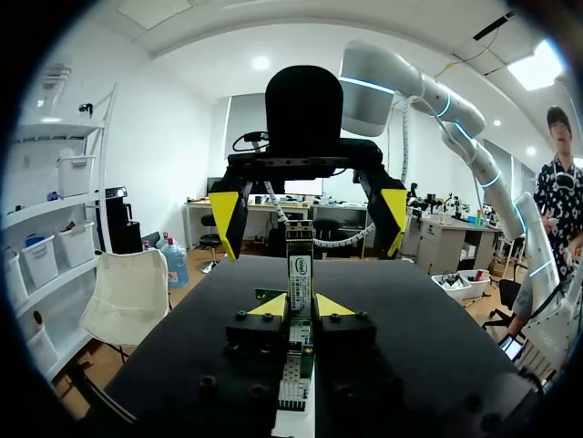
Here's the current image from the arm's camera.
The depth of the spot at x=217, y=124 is 9.3 ft.
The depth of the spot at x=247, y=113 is 9.1 ft.
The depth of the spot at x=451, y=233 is 4.9 ft.
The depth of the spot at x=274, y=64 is 6.0 ft.
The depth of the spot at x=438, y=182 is 8.6 ft.
